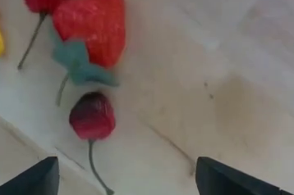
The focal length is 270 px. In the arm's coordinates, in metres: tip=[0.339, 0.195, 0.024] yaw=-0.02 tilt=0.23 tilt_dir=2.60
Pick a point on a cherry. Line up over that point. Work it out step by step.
Cherry: at (92, 116)
Going straight down, the gripper lands at: (141, 145)
Offset right in the picture ≈ -0.020 m
Offset up in the picture ≈ 0.018 m
Picture right, in the arm's axes = (cos(yaw), sin(yaw)) = (cos(-0.02), sin(-0.02)) = (1.000, -0.020)
Picture up, in the arm's axes = (-sin(yaw), cos(yaw)) = (0.020, 1.000)
Move = offset right × picture right + offset up × picture up = -0.020 × (1.000, -0.020) + 0.018 × (0.020, 1.000) = (-0.020, 0.018) m
Goal = tip + move = (0.339, 0.195) + (-0.020, 0.018) = (0.319, 0.213) m
Length of the move = √((-0.020)² + 0.018²) = 0.027 m
Lined up to begin with (within 0.02 m)? 0.027 ≥ 0.02, so no
